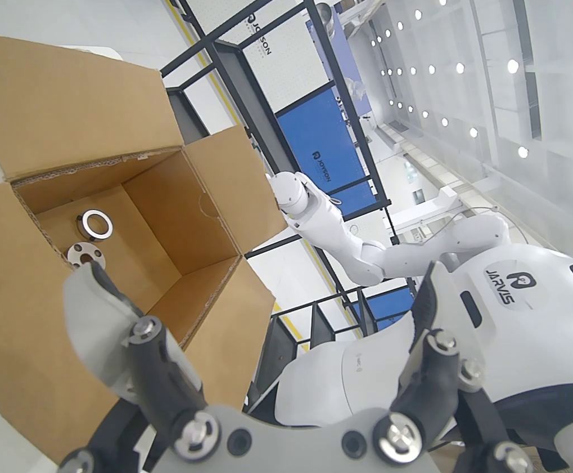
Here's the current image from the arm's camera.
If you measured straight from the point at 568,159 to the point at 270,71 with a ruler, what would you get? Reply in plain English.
The actual distance between the point at 568,159 and the point at 270,71 is close to 15.2 feet.
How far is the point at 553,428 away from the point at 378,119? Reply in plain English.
The point at 553,428 and the point at 378,119 are 24.5 feet apart.
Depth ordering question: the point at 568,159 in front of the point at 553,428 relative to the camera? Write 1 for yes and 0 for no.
0
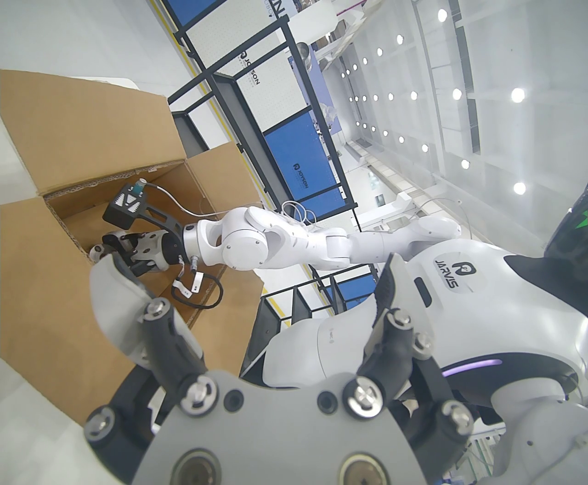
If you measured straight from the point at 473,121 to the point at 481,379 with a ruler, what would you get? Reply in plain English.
The actual distance between the point at 473,121 and the point at 481,379 is close to 18.9 feet.
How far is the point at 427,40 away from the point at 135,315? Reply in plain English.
The point at 427,40 and the point at 135,315 are 20.3 feet apart.
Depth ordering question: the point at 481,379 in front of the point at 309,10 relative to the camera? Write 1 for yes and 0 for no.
1
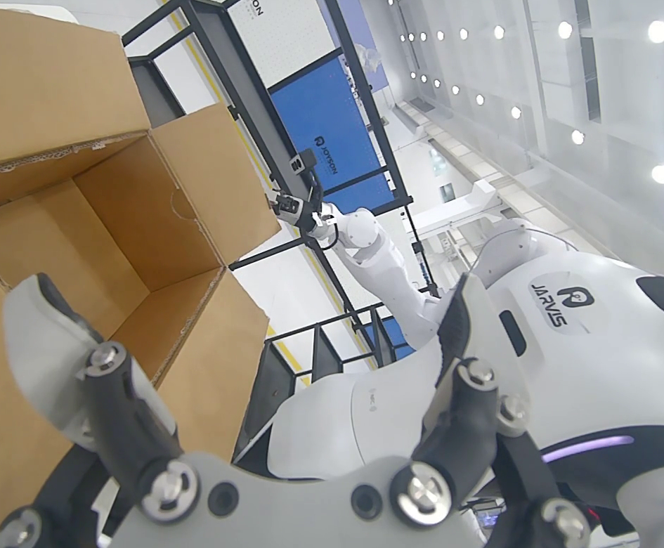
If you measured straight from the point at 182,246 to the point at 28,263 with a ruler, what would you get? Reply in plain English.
The actual distance between the point at 182,246 and the point at 28,263 is close to 0.7 feet.
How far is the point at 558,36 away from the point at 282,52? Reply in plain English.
The point at 558,36 and the point at 282,52 are 12.8 feet apart.
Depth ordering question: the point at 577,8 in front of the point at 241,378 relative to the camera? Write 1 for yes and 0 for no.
0
